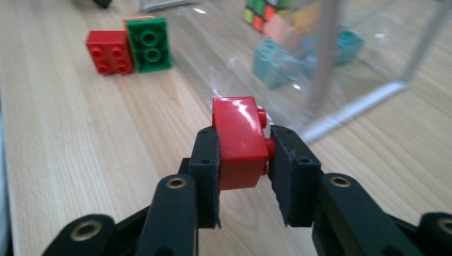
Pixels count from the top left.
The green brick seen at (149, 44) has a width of 3.0 cm.
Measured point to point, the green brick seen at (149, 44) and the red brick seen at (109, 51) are 3.4 cm apart.
